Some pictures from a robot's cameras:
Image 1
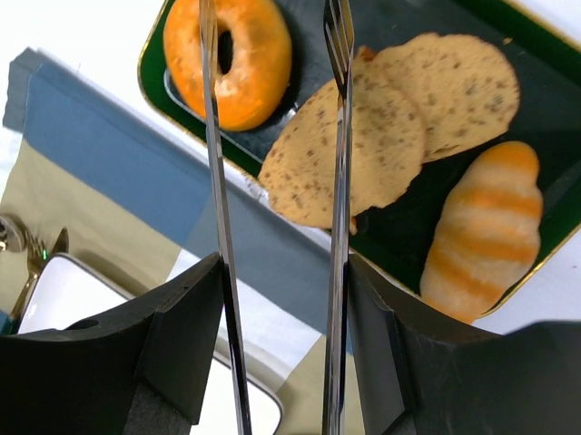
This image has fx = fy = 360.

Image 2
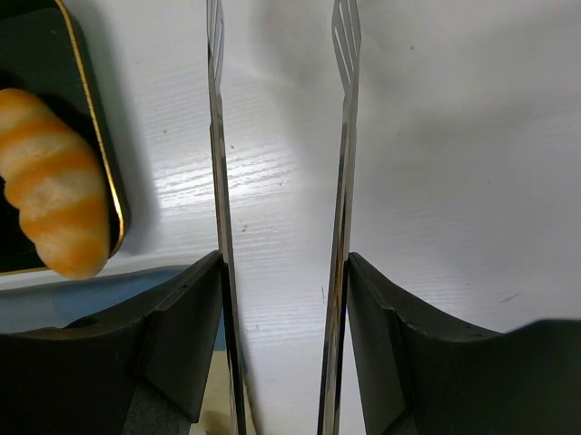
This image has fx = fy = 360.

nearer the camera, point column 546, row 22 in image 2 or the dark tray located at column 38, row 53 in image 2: Point column 546, row 22 in image 2.
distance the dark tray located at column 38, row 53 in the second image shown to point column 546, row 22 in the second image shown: 31.9 cm.
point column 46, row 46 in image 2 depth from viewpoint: 23.8 cm.
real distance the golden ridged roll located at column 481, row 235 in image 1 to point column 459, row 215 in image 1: 1.8 cm.
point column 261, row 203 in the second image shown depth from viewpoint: 24.3 cm.
